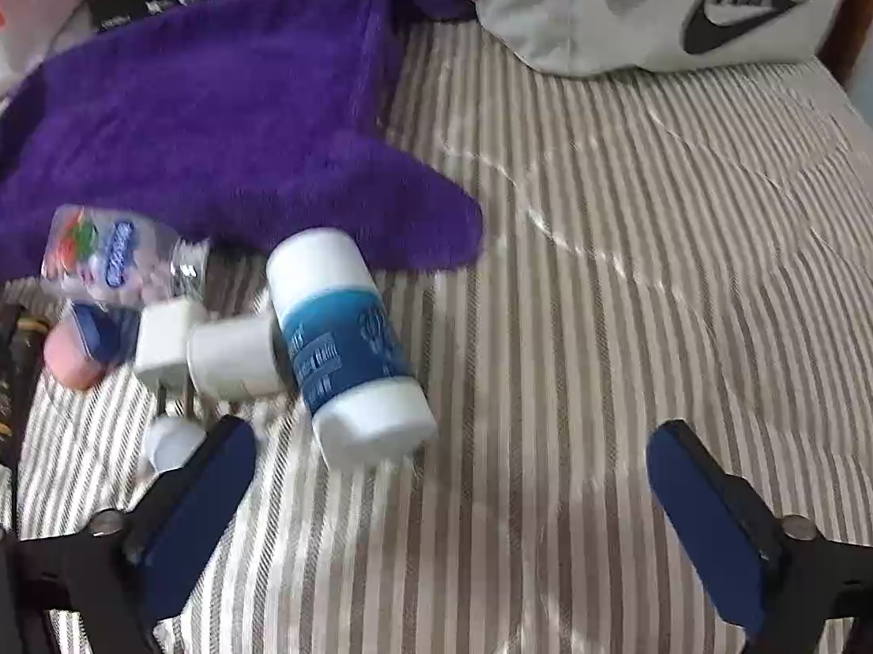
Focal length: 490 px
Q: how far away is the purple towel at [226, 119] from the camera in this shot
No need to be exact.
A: 10 inches
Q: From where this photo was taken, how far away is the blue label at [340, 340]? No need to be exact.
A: 6 inches
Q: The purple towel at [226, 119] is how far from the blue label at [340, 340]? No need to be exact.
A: 7 inches
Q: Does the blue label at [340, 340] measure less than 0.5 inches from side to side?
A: no
